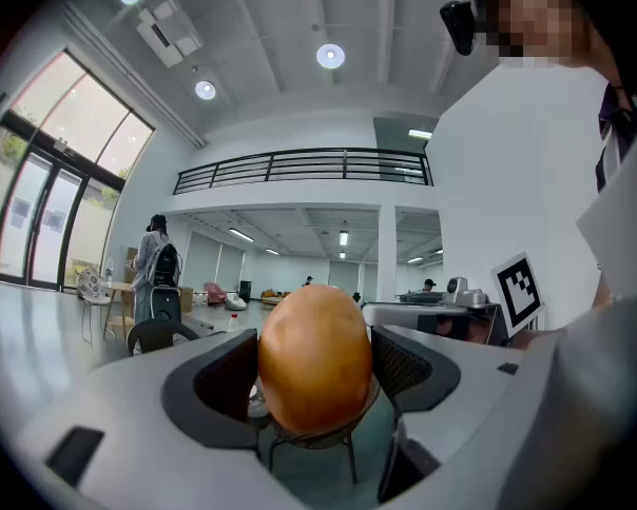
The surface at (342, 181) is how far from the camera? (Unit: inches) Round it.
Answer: 91
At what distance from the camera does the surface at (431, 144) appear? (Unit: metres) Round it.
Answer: 2.02
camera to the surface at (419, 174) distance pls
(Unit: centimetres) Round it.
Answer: 244
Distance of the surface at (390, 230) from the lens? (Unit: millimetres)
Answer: 2126
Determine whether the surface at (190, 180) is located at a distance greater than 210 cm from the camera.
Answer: yep
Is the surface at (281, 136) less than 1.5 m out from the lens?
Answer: nope
